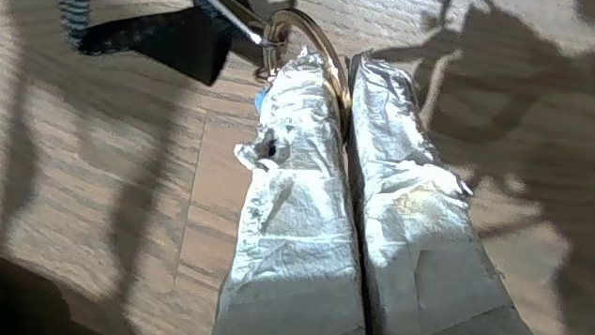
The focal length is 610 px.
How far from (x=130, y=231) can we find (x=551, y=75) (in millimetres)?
275

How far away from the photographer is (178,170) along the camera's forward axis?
1.225 feet

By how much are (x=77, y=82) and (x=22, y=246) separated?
0.148m

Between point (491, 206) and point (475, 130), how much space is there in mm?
44

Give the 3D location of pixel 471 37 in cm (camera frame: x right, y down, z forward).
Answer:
(8.4, -6.3, 28.9)

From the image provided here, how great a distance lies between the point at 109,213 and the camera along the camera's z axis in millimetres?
405

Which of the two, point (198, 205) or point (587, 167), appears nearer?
point (587, 167)

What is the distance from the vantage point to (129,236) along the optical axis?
1.337 ft

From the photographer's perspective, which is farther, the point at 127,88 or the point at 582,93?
the point at 127,88

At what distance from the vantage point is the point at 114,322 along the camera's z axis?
0.446m

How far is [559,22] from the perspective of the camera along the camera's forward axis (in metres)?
0.274

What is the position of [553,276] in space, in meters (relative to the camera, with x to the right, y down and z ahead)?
(0.135, 0.057, 0.328)

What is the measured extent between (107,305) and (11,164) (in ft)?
0.396

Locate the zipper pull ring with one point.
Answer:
(322,43)

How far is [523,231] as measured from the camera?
12.69 inches

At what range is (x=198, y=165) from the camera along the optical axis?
0.368m

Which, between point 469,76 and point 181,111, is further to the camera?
point 181,111

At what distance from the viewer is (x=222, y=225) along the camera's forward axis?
14.99 inches
